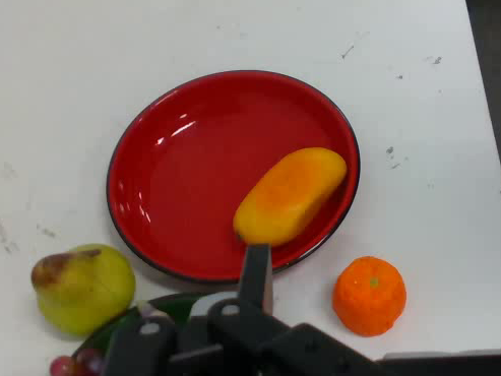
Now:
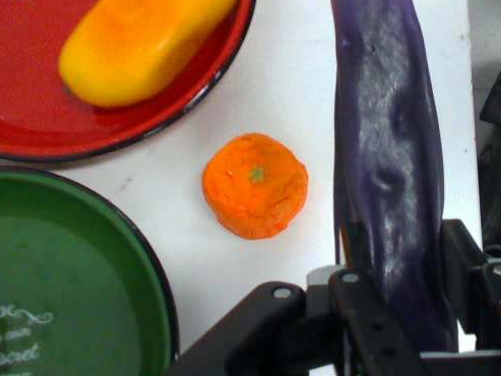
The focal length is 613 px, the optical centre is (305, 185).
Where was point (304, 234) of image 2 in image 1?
[405, 333]
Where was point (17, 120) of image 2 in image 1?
[200, 261]
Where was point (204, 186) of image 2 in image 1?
[336, 295]
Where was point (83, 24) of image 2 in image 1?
[251, 194]
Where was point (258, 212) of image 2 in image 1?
[377, 309]
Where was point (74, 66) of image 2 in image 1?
[245, 221]
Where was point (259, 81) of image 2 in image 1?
[361, 228]
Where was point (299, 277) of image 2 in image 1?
hidden
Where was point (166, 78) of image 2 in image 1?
[301, 227]
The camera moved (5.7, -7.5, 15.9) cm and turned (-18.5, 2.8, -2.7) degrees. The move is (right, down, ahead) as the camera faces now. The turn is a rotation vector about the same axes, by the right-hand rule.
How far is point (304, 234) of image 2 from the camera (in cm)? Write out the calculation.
In image 1: (405, 333)
Lens distortion: small
With the camera's turn undone = (405, 333) rotated by (18.5, -2.8, 2.7) degrees = (370, 136)
Disparity in y = 136 - 234 = -98 px
Pixels from centre = 136 - 185 = -49 px
Depth = (focal length * move down - pixels from centre * move ahead) / disparity = (613 * (-7.5) - (-49) * 15.9) / (-98) = (-4597.5 - (-779.1)) / (-98) = -3818.4 / (-98) = 39.0 cm
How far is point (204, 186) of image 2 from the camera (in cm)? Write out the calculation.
In image 1: (336, 295)
Lens distortion: small
With the camera's turn undone = (336, 295) rotated by (18.5, -2.8, 2.7) degrees = (305, 96)
Disparity in x = 305 - 204 = 101 px
Pixels from centre = 305 - 305 = 0 px
Depth = (focal length * move right - pixels from centre * move ahead) / disparity = (613 * 5.7 - 0 * 15.9) / 101 = (3494.1 - 0) / 101 = 3494.1 / 101 = 34.6 cm
